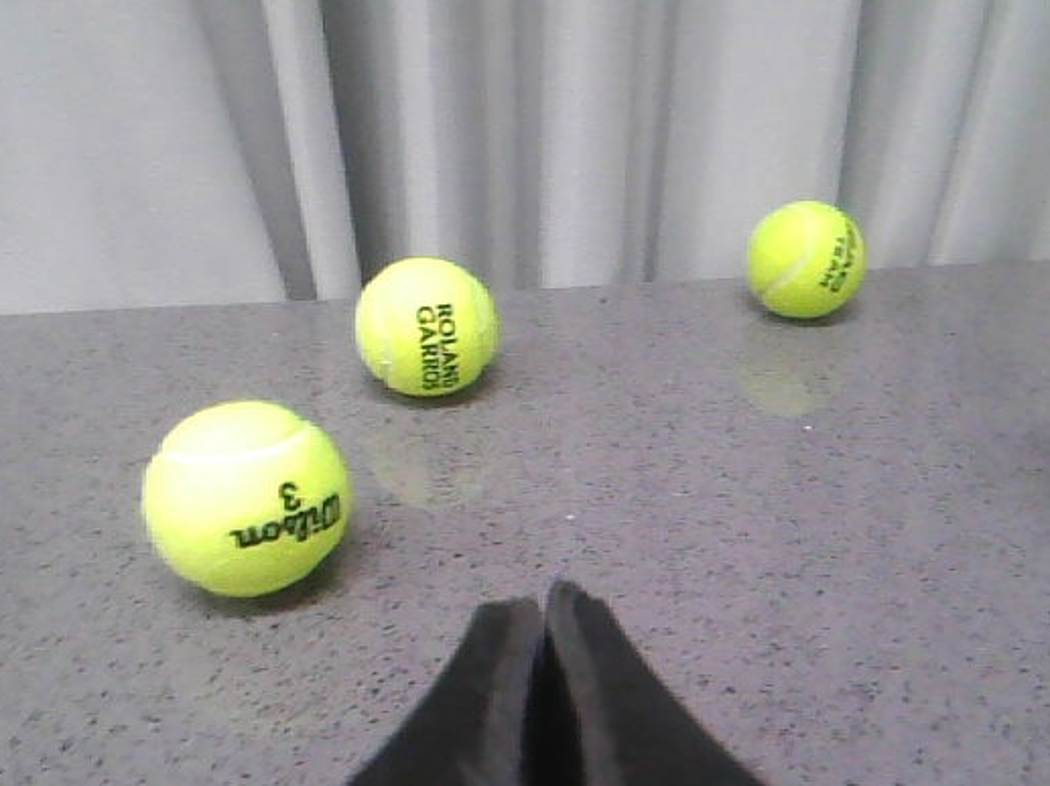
<question>Quick check: width of the Wilson ball near (246, 500) in cm? Roughly is fine.</question>
<answer>7 cm</answer>
